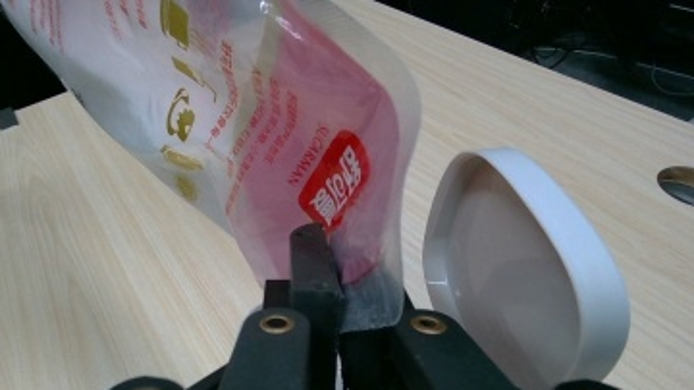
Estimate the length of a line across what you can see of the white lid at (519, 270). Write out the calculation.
Physical size: about 7.5 cm
Edge pixels: (437, 188), (613, 364)
Apparent size = sqrt((613 - 437)^2 + (364 - 188)^2) = 249 px
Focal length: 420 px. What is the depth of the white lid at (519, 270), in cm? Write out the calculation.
Distance = focal length * physical size / apparent size = 420 * 7.5 / 249 = 12.7 cm
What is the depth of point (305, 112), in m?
0.11
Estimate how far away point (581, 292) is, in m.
0.09
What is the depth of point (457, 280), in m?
0.16
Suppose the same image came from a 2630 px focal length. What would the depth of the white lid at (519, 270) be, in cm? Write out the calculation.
Distance = focal length * physical size / apparent size = 2630 * 7.5 / 249 = 79.2 cm
